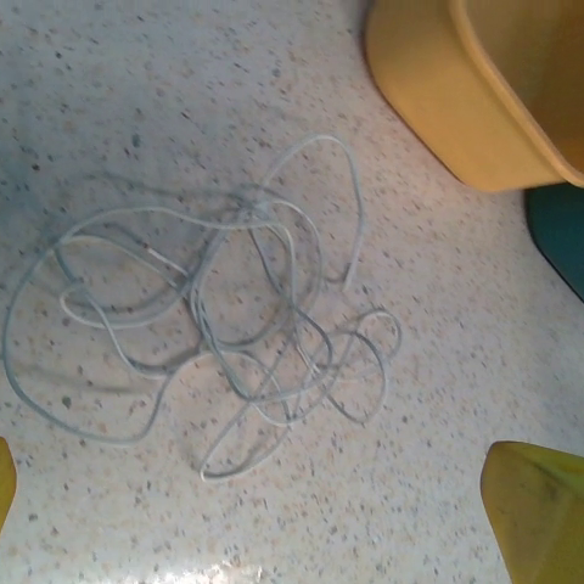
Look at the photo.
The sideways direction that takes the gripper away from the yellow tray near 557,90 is left.
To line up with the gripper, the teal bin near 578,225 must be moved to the left in this image.
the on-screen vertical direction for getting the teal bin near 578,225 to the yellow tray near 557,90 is up
